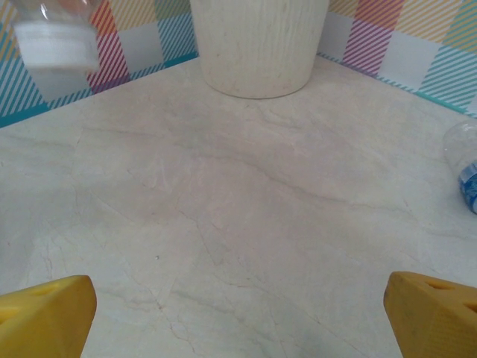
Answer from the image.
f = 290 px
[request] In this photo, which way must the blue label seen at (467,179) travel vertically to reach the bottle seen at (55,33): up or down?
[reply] up
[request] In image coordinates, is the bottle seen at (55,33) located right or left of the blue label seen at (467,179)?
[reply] left
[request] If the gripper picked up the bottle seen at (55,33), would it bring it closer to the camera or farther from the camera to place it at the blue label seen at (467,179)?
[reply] farther
